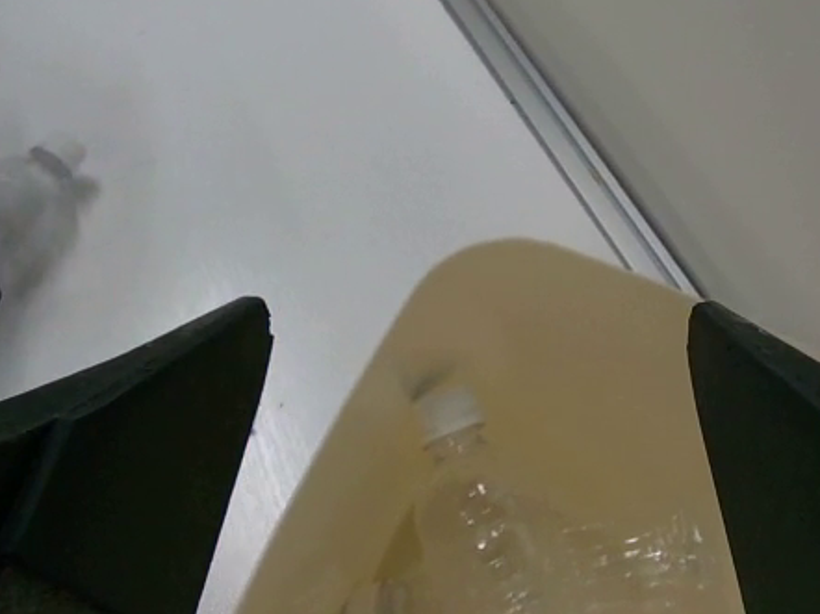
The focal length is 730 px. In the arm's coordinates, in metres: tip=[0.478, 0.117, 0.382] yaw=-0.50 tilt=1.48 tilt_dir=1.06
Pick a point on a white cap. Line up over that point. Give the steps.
White cap: pixel (448, 412)
Going straight down, the gripper lands at: (385, 589)
Offset right in the picture ≈ 0.016 m
Offset up in the picture ≈ 0.053 m
Picture right, in the arm's axes = (cos(yaw), sin(yaw)) = (cos(-0.50), sin(-0.50)) = (0.878, -0.479)
Picture up, in the arm's axes = (-sin(yaw), cos(yaw)) = (0.479, 0.878)
Move = offset right × picture right + offset up × picture up = 0.016 × (0.878, -0.479) + 0.053 × (0.479, 0.878) = (0.039, 0.039) m
Target = tip + move = (0.478, 0.117) + (0.039, 0.039) = (0.517, 0.156) m
Length of the move = √(0.039² + 0.039²) = 0.055 m
Already lined up (within 0.02 m)? 0.055 ≥ 0.02, so no
